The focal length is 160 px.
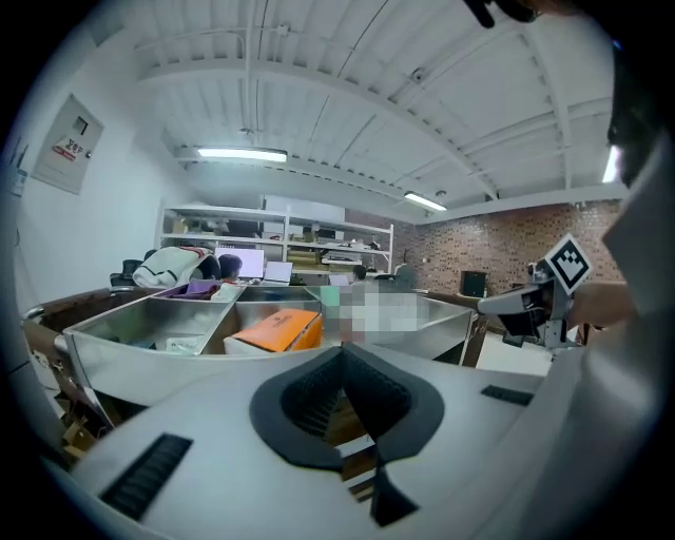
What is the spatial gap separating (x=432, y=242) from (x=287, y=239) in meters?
3.673

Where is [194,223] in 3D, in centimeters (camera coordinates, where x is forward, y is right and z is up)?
(205.0, -240.0, 74.6)

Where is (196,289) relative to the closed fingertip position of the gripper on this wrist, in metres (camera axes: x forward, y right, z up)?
(0.299, -0.466, -0.016)

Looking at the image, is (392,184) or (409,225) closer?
(392,184)

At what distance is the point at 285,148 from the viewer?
2.041 m

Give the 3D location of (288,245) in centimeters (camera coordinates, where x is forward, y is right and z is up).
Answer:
(233.2, -77.5, 34.6)

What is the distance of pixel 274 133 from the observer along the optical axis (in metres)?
1.707

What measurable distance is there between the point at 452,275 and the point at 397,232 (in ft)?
7.979

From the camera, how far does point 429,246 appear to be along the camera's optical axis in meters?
3.992

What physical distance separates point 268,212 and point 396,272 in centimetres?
404.4

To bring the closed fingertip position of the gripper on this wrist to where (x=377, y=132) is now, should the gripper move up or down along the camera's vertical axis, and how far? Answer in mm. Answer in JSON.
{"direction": "up", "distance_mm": 1810}

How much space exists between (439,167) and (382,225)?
122.68 inches

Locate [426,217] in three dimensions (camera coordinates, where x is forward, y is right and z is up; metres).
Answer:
(4.022, 2.416, 1.404)

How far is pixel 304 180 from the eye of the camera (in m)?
2.878

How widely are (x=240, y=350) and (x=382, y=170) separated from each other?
3.164m

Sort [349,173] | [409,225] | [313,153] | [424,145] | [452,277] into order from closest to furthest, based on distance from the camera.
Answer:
[424,145] → [313,153] → [349,173] → [452,277] → [409,225]

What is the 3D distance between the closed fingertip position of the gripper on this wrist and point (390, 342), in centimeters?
11.2

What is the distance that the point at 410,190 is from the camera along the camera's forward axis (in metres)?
3.152

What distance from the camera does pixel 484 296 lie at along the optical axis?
7.773 ft

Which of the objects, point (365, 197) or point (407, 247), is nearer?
point (365, 197)

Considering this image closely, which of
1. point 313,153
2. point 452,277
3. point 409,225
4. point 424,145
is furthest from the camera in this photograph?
point 409,225

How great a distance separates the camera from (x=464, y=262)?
3083 millimetres

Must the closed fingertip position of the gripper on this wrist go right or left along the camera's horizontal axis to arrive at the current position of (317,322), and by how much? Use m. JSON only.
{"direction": "left", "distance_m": 0.045}

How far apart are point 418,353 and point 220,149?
2455 millimetres

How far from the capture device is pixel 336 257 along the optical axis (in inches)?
107.34

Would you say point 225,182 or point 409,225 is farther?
point 409,225

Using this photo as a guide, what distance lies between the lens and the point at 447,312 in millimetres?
387
